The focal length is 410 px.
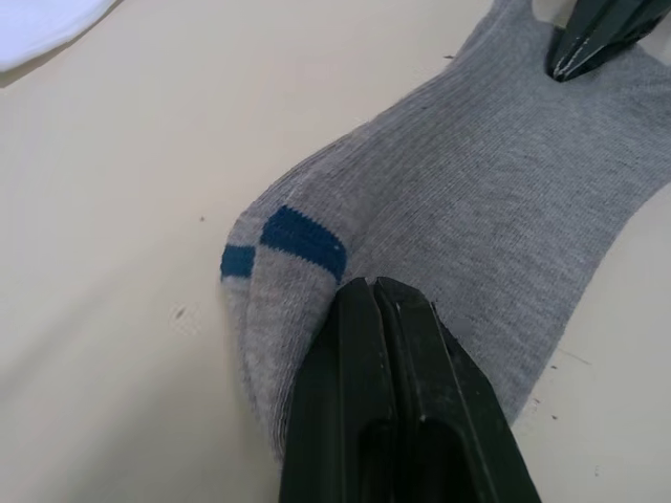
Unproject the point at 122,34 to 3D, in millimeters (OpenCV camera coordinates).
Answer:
(-87, -87, 166)

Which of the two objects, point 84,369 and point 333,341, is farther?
point 84,369

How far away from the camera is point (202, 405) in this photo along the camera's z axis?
0.282ft

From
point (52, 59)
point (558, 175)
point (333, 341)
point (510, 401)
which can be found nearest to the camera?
point (333, 341)

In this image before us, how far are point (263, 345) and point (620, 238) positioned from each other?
0.098m

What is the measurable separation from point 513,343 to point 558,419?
0.018 metres

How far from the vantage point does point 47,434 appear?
0.086 m

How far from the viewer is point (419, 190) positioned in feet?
0.357

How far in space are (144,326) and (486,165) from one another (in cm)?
9.9

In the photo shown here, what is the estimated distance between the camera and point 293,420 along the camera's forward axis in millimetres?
61

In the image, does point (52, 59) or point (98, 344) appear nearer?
point (98, 344)

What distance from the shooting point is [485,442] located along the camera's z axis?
0.055 m

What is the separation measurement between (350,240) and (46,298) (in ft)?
0.252

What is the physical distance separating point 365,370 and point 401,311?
1.4cm

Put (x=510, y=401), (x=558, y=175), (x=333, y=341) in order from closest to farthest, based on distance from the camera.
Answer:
(x=333, y=341), (x=510, y=401), (x=558, y=175)

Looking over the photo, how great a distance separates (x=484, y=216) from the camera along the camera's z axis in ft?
0.356

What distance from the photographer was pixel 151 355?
94 millimetres

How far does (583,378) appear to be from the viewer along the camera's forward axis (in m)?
0.093

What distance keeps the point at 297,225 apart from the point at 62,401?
0.209 feet

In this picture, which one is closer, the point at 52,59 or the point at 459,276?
the point at 459,276

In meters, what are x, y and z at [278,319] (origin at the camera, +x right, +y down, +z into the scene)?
(-0.011, 0.013, 0.080)

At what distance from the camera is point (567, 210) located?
0.113 metres

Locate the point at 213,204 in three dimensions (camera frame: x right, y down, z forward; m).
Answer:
(-0.034, -0.012, 0.112)
